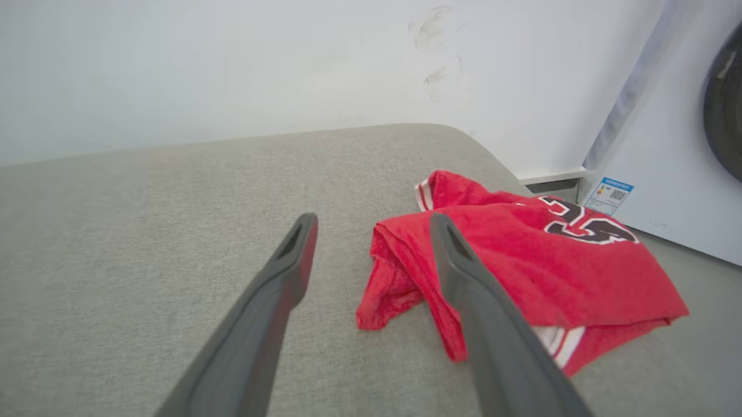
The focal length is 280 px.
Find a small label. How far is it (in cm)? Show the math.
Position in the image: (608, 194)
Opposite edges: (597, 186), (620, 204)
Span in pixels = √((620 - 597)² + (204 - 186)²) = 29 px
Actual span ≈ 8.0 cm
Distance = focal length · actual span / span in pixels = 280 · 8.0 / 29 = 77.2 cm
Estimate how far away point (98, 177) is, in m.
0.328
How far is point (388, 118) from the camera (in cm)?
62.0
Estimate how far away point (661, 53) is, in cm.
60.5
